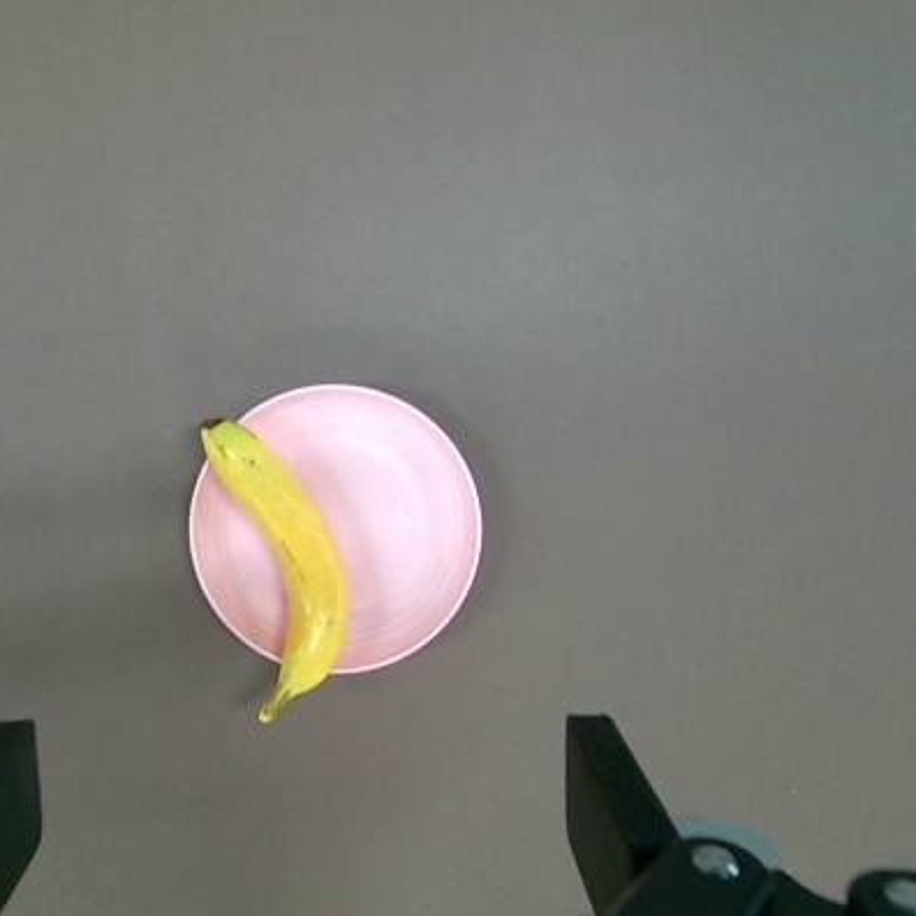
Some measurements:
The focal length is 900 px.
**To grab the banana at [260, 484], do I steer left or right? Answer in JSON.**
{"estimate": "left"}

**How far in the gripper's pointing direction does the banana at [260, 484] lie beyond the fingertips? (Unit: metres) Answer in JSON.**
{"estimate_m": 0.408}

